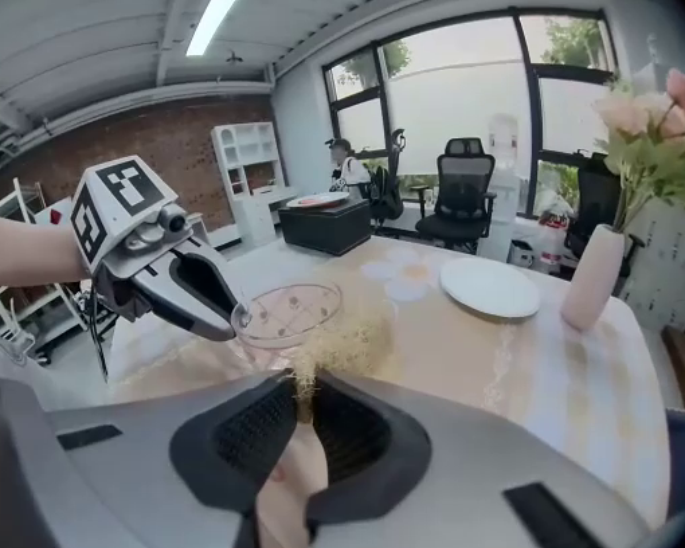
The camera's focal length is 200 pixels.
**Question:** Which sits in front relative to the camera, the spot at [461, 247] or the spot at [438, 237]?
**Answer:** The spot at [438, 237].

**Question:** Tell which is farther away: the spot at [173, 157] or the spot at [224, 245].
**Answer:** The spot at [224, 245].

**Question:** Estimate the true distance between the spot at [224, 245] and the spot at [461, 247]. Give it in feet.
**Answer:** About 10.6 feet.

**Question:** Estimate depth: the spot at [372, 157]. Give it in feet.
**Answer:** About 8.7 feet.

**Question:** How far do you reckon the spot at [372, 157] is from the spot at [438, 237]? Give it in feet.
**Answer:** About 5.8 feet.

